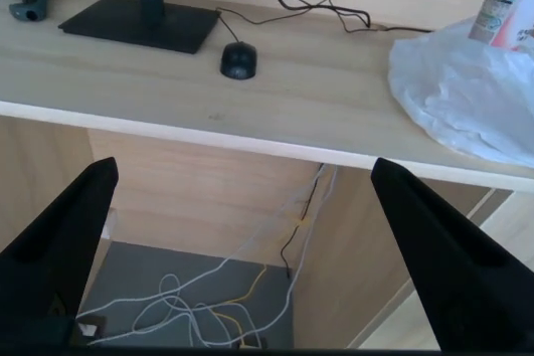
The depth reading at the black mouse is 445 millimetres.
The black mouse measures 46 millimetres across.
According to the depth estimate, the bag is 358 millimetres from the camera.
